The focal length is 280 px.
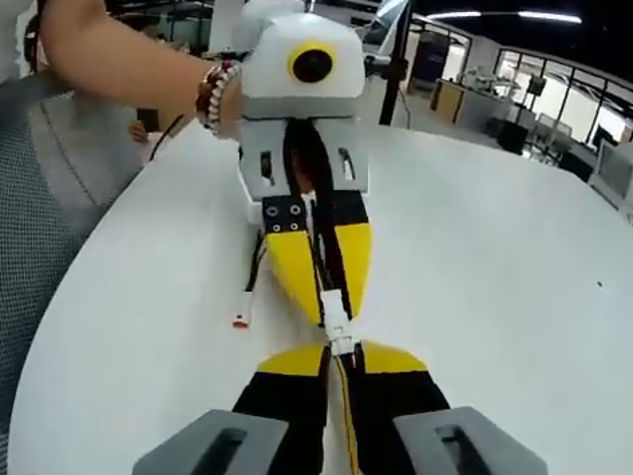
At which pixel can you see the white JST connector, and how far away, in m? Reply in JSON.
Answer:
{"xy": [336, 311], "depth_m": 0.134}

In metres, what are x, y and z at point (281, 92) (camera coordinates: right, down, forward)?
(-0.022, -0.085, 0.152)

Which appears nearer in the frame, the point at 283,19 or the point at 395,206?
the point at 283,19

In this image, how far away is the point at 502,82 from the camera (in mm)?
3922

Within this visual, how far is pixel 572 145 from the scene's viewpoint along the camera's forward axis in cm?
323.2

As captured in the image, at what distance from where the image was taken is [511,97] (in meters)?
3.934

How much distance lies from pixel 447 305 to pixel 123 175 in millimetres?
378

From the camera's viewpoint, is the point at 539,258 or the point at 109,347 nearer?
the point at 109,347

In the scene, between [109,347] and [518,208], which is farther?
[518,208]

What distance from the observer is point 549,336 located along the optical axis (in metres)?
0.177

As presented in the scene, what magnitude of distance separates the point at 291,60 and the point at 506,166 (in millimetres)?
608

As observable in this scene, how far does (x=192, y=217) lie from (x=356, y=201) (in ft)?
0.564

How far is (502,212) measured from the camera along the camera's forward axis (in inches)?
13.65

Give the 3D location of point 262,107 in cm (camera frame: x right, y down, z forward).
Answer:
(-3.4, -8.0, 16.1)

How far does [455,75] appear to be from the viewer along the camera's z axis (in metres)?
4.941

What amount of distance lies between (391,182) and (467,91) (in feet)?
16.307

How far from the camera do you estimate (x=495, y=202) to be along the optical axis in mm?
366

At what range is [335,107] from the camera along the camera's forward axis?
16.9 centimetres
